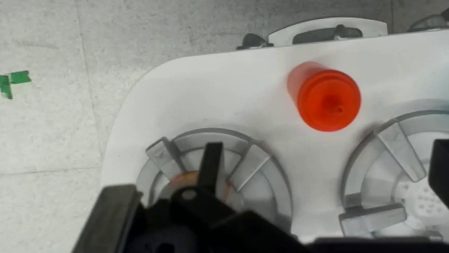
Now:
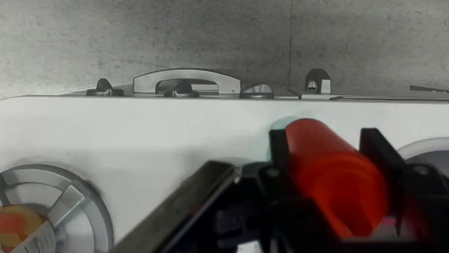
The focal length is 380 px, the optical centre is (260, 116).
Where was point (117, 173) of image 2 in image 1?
[292, 130]
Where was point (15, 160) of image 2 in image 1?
[182, 126]
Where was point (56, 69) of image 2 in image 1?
[149, 52]
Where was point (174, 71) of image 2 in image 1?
[311, 22]
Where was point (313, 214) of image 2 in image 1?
on the gripper
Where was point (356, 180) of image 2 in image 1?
out of view
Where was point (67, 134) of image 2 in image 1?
[235, 93]
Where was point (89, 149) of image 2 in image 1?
[260, 107]
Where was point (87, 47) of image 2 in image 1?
[177, 25]
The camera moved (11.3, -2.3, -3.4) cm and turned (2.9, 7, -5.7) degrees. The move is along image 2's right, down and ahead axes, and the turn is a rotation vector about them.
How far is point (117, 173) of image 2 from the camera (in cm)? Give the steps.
In image 1: (292, 130)
Lens distortion: small
Corrected for the turn = (292, 130) rotated by (-2.9, -7, 5.7) degrees = (243, 150)
Disparity in x = 243 - 117 = 126 px
Pixels from centre = 243 - 260 = -17 px
Depth = (focal length × move right - pixels from centre × move ahead) / disparity = (380 × 11.3 - (-17) × (-3.4)) / 126 = (4294 - 57.8) / 126 = 4236.2 / 126 = 33.6 cm
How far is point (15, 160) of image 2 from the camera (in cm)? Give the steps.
In image 1: (182, 126)
Lens distortion: small
Corrected for the turn = (182, 126) rotated by (-2.9, -7, 5.7) degrees = (130, 135)
Disparity in x = 130 - 15 = 115 px
Pixels from centre = 130 - 260 = -130 px
Depth = (focal length × move right - pixels from centre × move ahead) / disparity = (380 × 11.3 - (-130) × (-3.4)) / 115 = (4294 - 442) / 115 = 3852 / 115 = 33.5 cm
